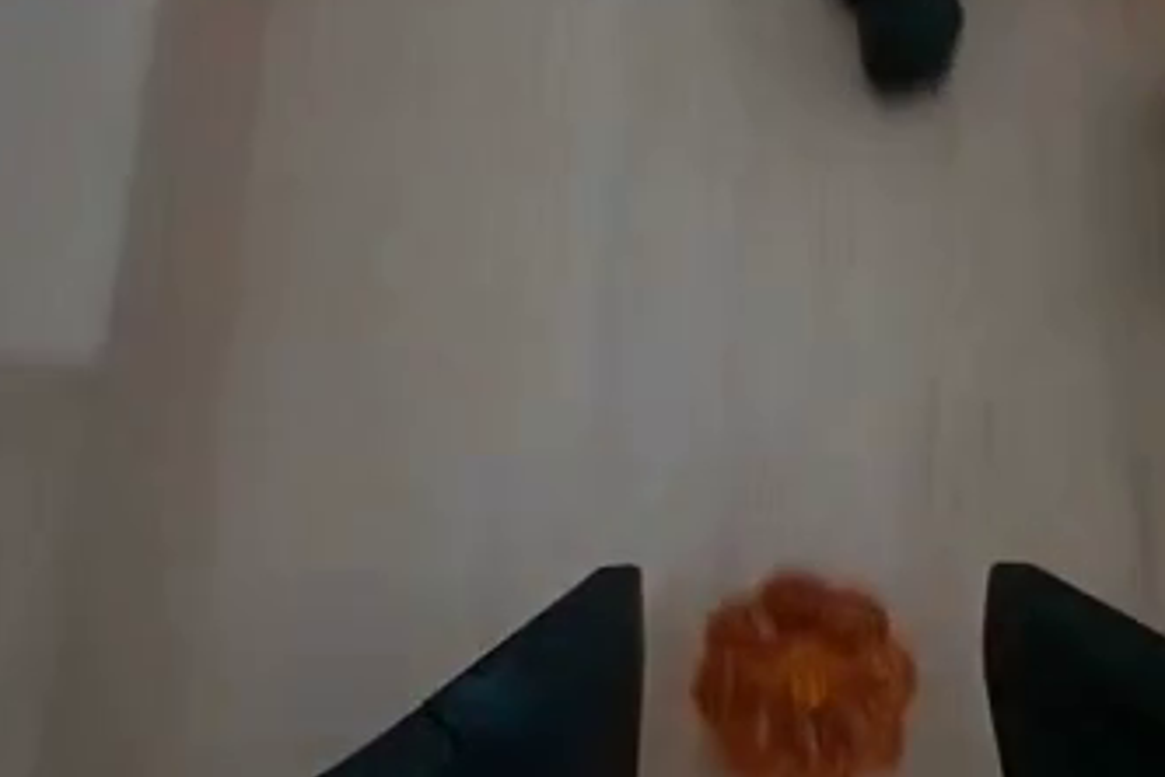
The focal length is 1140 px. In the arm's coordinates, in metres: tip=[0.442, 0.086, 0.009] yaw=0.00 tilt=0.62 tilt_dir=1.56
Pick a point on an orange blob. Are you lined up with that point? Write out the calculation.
Orange blob: pixel (809, 670)
Going straight down, the gripper lands at: (796, 623)
Offset right in the picture ≈ 0.001 m
Offset up in the picture ≈ -0.005 m
Picture right, in the arm's axes = (cos(yaw), sin(yaw)) = (cos(0.00), sin(0.00)) = (1.000, 0.000)
Picture up, in the arm's axes = (-sin(yaw), cos(yaw)) = (0.000, 1.000)
Move = offset right · picture right + offset up · picture up = 0.001 · (1.000, 0.000) + (-0.005) · (0.000, 1.000) = (0.001, -0.005) m
Target = tip + move = (0.442, 0.086) + (0.001, -0.005) = (0.443, 0.081) m
Length of the move = √(0.001² + (-0.005)²) = 0.005 m
Lined up (within 0.02 m)? 0.005 < 0.02, so yes
